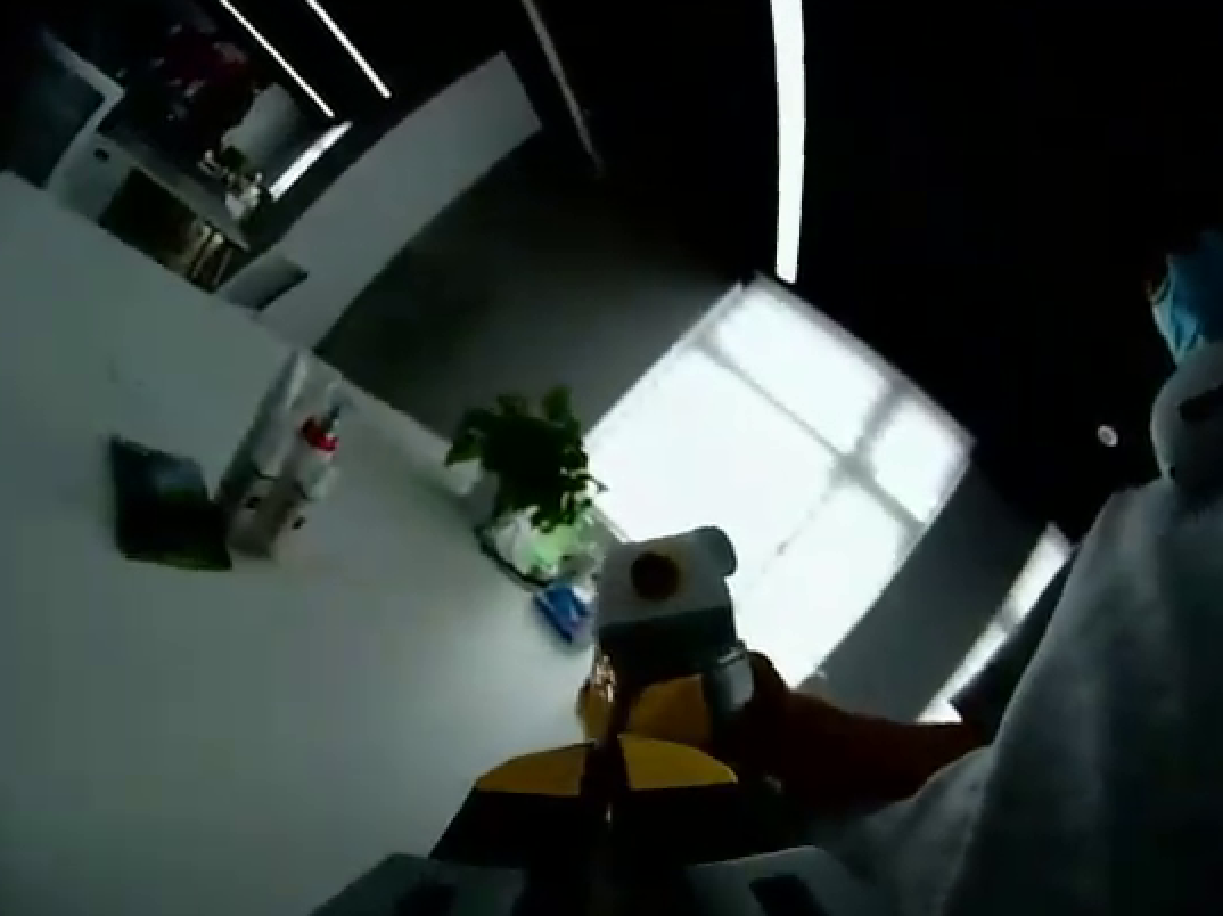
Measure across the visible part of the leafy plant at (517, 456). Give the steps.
True size ≈ 36.8 cm
Edge pixels: (499, 397), (541, 530)
Size in the image = √((541 − 499)² + (530 − 397)²) = 139 px
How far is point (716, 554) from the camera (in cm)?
26.9
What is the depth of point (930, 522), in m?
2.25
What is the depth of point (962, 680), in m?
2.04
